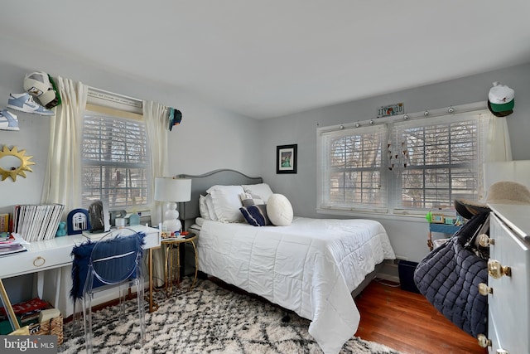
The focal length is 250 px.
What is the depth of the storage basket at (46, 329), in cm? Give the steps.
Edge pixels: (29, 329), (63, 329)
Physical size ≈ 24.9 cm
Apparent size = 63 - 29 = 34 px
Distance from the camera = focal length · physical size / apparent size = 250 · 24.9 / 34 = 183.1 cm
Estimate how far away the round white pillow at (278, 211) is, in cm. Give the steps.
Edge pixels: (279, 193), (279, 226)
Physical size ≈ 37.1 cm
Apparent size = 226 - 193 = 33 px
Distance from the camera = focal length · physical size / apparent size = 250 · 37.1 / 33 = 281.1 cm
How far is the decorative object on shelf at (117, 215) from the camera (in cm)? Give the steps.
Edge pixels: (109, 213), (127, 213)
Physical size ≈ 18.0 cm
Apparent size = 127 - 109 = 18 px
Distance from the camera = focal length · physical size / apparent size = 250 · 18.0 / 18 = 250.0 cm
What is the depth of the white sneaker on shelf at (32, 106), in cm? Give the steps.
Edge pixels: (7, 101), (53, 112)
Physical size ≈ 37.7 cm
Apparent size = √((53 - 7)² + (112 - 101)²) = 47 px
Distance from the camera = focal length · physical size / apparent size = 250 · 37.7 / 47 = 200.5 cm
